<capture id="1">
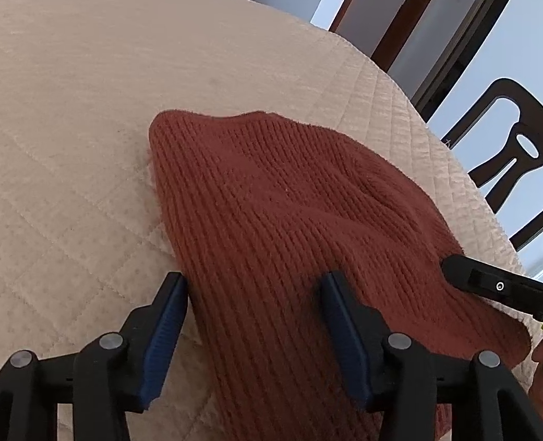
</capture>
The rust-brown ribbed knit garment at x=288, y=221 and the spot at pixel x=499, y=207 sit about 34 in from each other.
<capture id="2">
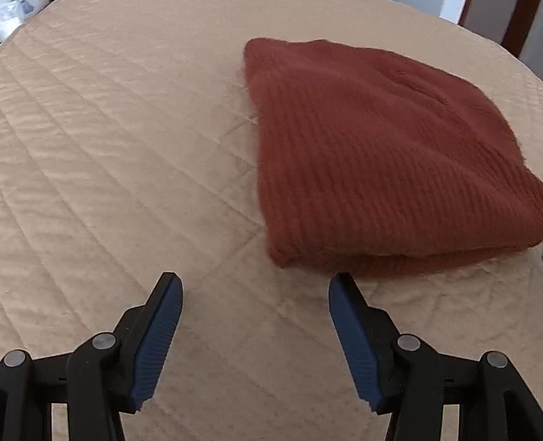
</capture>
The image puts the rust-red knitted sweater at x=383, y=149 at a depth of 5 in.
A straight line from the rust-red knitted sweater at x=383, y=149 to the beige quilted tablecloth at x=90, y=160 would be 6 in long.
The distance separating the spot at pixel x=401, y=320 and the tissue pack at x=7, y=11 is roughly 22 in.
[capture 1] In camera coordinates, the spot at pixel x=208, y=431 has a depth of 4 in.
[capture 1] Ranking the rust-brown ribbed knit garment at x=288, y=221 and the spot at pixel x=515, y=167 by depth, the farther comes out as the spot at pixel x=515, y=167.
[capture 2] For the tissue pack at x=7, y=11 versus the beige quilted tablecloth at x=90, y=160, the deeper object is the tissue pack.
